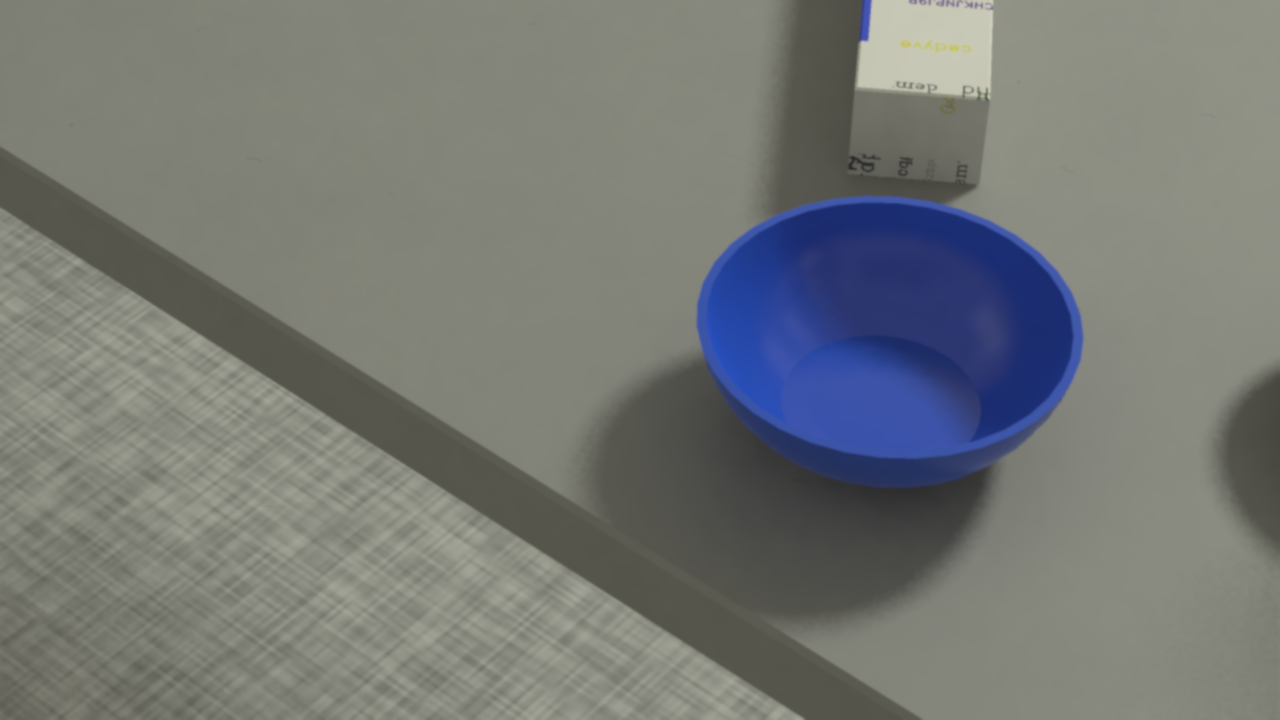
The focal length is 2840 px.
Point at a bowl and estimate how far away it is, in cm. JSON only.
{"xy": [888, 338], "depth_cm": 89.5}
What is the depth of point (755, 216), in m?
0.94
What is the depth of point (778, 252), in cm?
88.6
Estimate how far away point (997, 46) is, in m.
1.01
